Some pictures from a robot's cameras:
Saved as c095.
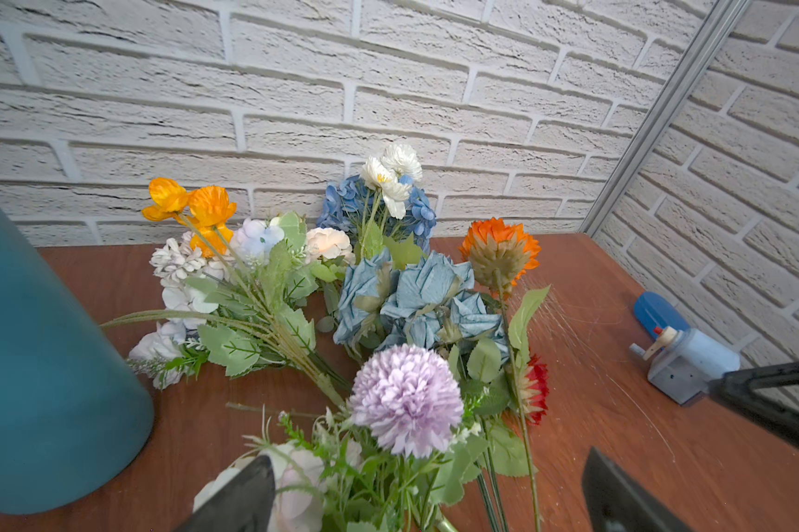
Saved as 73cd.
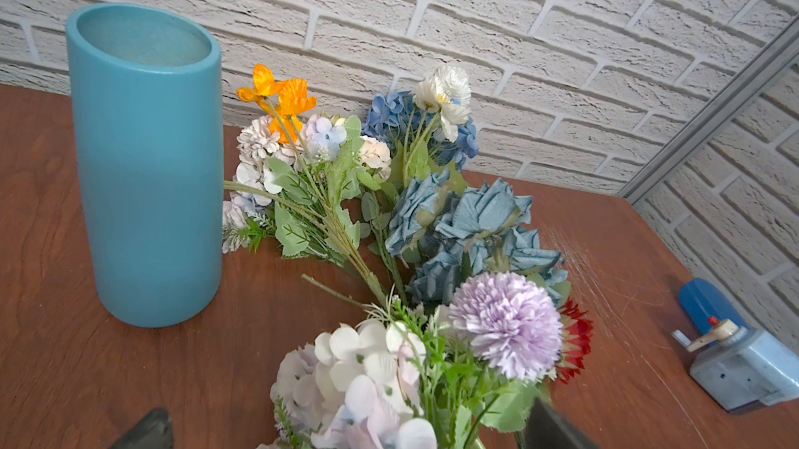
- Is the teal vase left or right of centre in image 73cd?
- Left
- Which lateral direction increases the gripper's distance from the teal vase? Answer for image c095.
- Right
